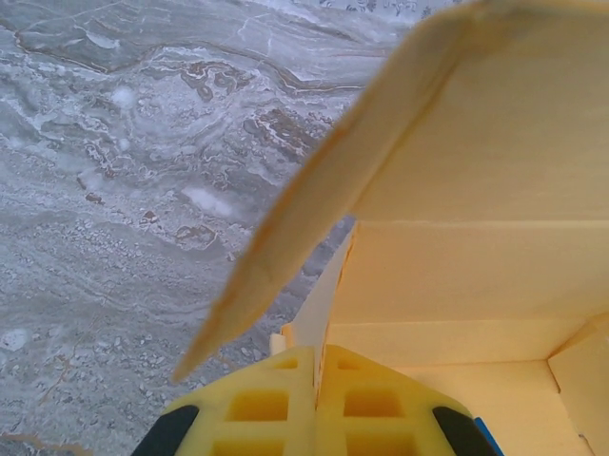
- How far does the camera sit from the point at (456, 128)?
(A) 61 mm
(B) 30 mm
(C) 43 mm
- (A) 61 mm
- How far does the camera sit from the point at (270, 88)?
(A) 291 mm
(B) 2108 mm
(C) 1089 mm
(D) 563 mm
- (A) 291 mm
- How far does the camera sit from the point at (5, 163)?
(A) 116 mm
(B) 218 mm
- (B) 218 mm
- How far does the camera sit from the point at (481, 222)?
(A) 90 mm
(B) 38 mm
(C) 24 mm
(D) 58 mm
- (A) 90 mm
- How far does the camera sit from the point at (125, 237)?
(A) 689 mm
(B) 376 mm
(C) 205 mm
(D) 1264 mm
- (C) 205 mm
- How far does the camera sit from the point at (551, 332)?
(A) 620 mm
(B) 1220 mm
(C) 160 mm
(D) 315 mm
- (C) 160 mm
